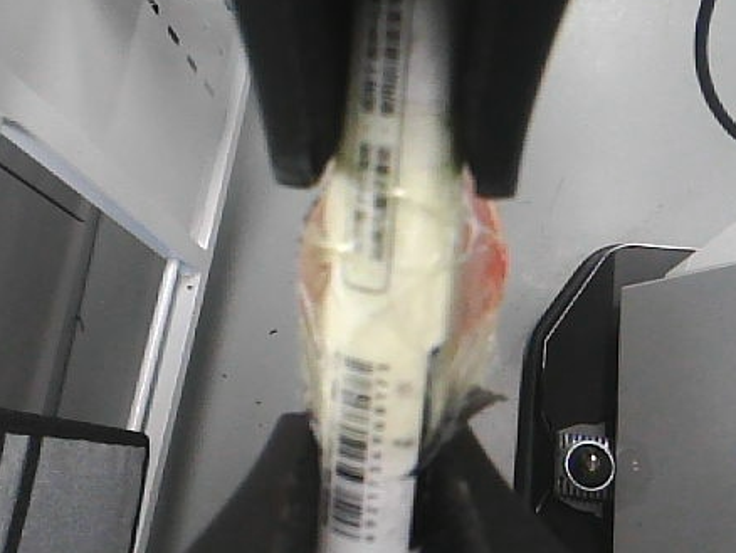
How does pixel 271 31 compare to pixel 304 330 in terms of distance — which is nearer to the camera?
pixel 271 31

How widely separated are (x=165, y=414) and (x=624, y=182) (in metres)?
0.70

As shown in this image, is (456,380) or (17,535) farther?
(17,535)

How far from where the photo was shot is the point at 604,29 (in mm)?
1155

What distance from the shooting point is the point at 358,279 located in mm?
89

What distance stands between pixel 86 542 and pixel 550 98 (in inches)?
33.42

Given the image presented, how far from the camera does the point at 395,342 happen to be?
91 millimetres

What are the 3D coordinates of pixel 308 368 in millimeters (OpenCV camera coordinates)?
(-7, 11, 102)

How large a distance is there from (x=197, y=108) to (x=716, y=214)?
724 millimetres

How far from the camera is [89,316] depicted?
1099 millimetres

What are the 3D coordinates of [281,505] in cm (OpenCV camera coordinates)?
(-0.9, 2.4, 8.8)

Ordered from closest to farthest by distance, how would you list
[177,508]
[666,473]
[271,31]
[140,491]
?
1. [271,31]
2. [140,491]
3. [666,473]
4. [177,508]

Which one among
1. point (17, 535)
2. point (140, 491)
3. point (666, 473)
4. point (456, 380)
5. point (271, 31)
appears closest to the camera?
point (271, 31)

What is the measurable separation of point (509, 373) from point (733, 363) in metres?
0.43

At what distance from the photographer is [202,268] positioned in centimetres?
68.4

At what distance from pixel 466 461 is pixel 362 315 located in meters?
0.02

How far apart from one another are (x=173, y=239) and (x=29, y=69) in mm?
222

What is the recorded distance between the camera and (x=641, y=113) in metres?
1.12

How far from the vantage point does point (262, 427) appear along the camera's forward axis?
1054 mm

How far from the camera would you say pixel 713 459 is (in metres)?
0.64

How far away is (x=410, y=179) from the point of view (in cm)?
8.5

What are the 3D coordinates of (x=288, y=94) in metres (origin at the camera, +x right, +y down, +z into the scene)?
(-0.008, -0.018, 0.083)

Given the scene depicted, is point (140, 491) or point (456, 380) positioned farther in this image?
point (140, 491)
